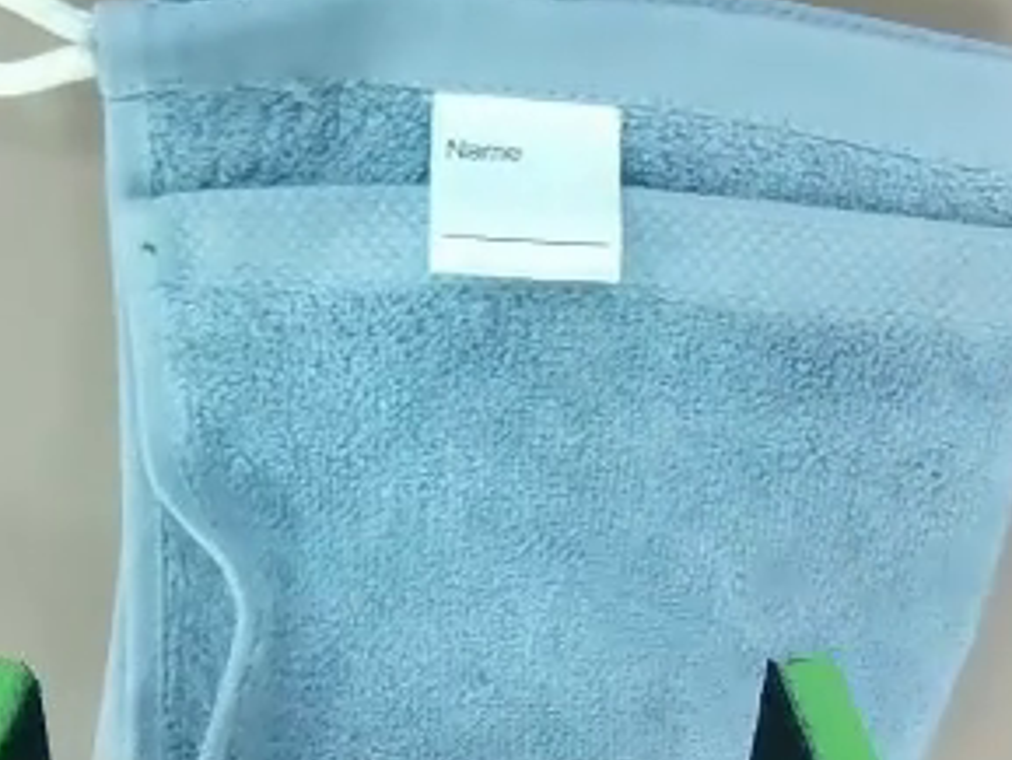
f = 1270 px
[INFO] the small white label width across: 3.0 centimeters.
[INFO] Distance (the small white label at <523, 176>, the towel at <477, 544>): 6.5 centimeters.
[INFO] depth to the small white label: 20.2 centimeters.
